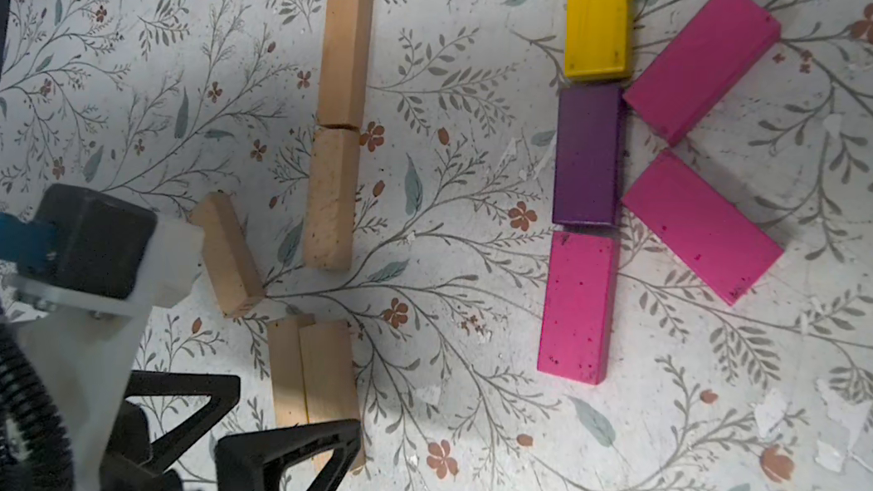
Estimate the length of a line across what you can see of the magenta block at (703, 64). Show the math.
Physical span ≈ 3.0 cm
Edge pixels: (675, 38), (729, 89)
Apparent span = √((729 - 675)² + (89 - 38)²) = 74 px
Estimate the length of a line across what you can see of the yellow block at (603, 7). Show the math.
Physical span ≈ 2.8 cm
Edge pixels: (568, 7), (629, 7)
Apparent span = 629 - 568 = 61 px
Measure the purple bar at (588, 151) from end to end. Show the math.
Physical span ≈ 6.0 cm
Edge pixels: (584, 225), (592, 84)
Apparent span = √((592 - 584)² + (225 - 84)²) = 141 px
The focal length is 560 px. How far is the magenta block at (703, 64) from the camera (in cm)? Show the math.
Depth = focal length · physical span / apparent span = 560 · 3.0 / 74 = 22.7 cm
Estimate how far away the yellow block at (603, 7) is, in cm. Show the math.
Depth = focal length · physical span / apparent span = 560 · 2.8 / 61 = 25.7 cm
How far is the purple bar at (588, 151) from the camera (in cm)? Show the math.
Depth = focal length · physical span / apparent span = 560 · 6.0 / 141 = 23.8 cm
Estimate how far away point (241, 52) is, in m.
0.387
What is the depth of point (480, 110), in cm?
29.8
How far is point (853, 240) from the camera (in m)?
0.217
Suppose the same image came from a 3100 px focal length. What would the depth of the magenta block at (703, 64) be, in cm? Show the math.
Depth = focal length · physical span / apparent span = 3100 · 3.0 / 74 = 125.7 cm
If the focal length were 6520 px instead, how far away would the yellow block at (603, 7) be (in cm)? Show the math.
Depth = focal length · physical span / apparent span = 6520 · 2.8 / 61 = 299.3 cm
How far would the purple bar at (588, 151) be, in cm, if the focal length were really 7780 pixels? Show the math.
Depth = focal length · physical span / apparent span = 7780 · 6.0 / 141 = 331.1 cm
